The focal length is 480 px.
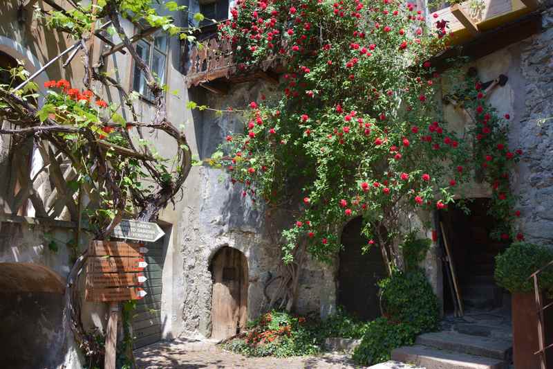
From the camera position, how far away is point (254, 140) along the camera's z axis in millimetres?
8555

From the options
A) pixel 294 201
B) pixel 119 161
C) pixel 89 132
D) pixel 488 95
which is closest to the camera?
pixel 89 132

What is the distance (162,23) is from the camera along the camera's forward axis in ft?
18.3

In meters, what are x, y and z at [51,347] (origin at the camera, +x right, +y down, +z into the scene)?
(-2.89, 2.09, 6.21)

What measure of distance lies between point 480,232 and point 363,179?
13.9 ft

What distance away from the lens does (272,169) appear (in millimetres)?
8469

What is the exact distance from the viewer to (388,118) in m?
7.59

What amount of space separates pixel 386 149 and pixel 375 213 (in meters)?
0.97

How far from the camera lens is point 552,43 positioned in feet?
22.7

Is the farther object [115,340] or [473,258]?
[473,258]

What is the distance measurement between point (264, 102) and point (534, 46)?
4.42 m

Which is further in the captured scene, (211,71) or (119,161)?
(211,71)

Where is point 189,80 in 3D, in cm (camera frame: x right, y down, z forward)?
(-183, -216, 1008)

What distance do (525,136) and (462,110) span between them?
1.03 meters

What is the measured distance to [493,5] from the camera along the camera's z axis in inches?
281

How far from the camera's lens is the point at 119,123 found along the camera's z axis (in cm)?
523

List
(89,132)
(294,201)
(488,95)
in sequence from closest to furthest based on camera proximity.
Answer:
1. (89,132)
2. (488,95)
3. (294,201)

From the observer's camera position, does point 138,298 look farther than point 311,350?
No

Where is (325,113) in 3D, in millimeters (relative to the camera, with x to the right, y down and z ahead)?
(806, -1178, 7984)

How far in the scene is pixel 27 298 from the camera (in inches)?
256

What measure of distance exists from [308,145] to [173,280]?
4131 mm

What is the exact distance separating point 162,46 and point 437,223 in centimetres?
628

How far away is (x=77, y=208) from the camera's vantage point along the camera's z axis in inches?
242
